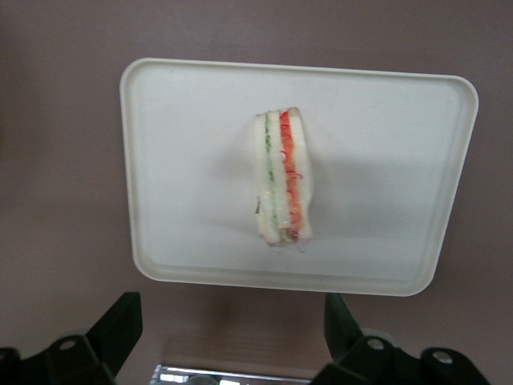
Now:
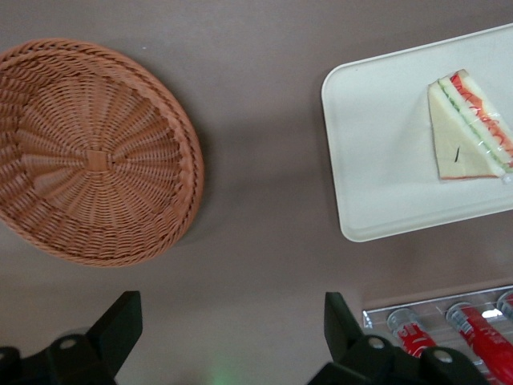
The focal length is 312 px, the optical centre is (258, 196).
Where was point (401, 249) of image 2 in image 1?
[211, 303]
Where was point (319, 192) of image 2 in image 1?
[116, 206]
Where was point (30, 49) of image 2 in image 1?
out of view
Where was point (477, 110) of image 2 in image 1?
[286, 156]
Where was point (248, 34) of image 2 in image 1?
out of view
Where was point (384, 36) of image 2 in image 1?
[208, 40]
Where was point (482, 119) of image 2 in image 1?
[286, 168]
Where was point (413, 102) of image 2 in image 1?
[236, 129]
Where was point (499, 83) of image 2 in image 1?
[340, 137]
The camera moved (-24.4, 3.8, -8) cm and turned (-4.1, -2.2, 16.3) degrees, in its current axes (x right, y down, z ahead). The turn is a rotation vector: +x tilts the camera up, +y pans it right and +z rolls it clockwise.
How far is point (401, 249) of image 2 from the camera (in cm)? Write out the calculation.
In image 1: (211, 303)
Lens distortion: small
Without the rotation = (211, 303) rotated by (4.1, 2.2, -16.3) degrees = (252, 285)
Disparity in x = 252 − 401 = -149 px
Pixels from centre = 252 − 258 = -6 px
Depth = (focal length × move right − pixels from centre × move ahead) / disparity = (312 × (-24.4) − (-6) × (-8)) / (-149) = (-7612.8 − 48) / (-149) = -7660.8 / (-149) = 51.4 cm
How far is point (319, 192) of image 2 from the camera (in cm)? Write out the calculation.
In image 1: (116, 206)
Lens distortion: small
Without the rotation = (116, 206) rotated by (4.1, 2.2, -16.3) degrees = (136, 221)
Disparity in x = 136 − 319 = -183 px
Pixels from centre = 136 − 258 = -122 px
Depth = (focal length × move right − pixels from centre × move ahead) / disparity = (312 × (-24.4) − (-122) × (-8)) / (-183) = (-7612.8 − 976) / (-183) = -8588.8 / (-183) = 46.9 cm
